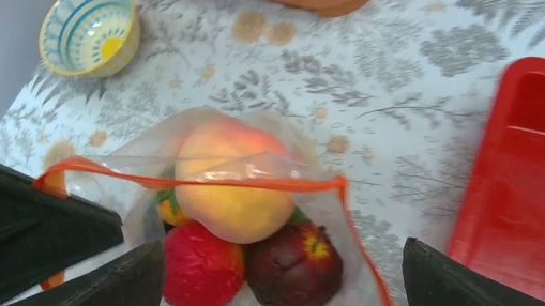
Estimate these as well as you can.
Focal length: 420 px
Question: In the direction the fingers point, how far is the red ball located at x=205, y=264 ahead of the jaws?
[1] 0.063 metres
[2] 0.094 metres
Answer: 1

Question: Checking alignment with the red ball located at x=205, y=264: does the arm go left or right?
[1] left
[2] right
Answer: 1

